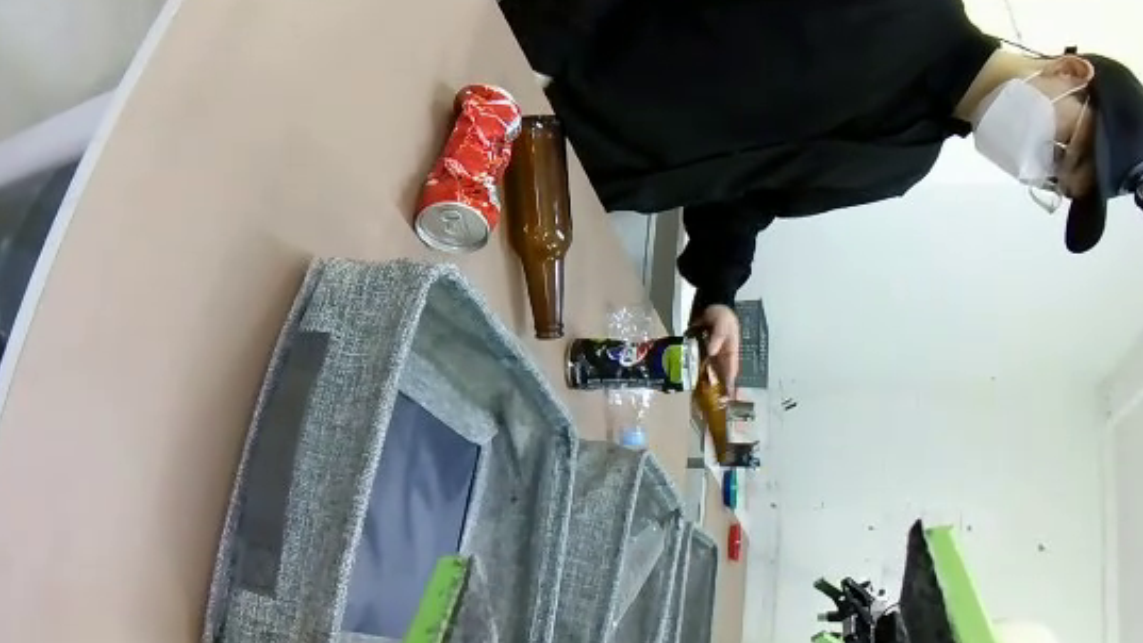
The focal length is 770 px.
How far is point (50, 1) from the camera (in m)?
0.87
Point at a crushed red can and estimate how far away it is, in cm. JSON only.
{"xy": [458, 199], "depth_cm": 50.4}
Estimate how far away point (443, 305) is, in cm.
42.4
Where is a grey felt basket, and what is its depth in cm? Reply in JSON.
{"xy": [373, 333], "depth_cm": 35.5}
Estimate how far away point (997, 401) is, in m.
3.50
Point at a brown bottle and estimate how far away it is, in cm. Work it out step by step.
Pixel: (539, 173)
Opposite edges: (531, 118), (548, 336)
Apparent span = √((548 − 531)² + (336 − 118)²) = 219 px
True span ≈ 19.1 cm
Depth = focal length × true span / apparent span = 770 × 19.1 / 219 = 67.2 cm
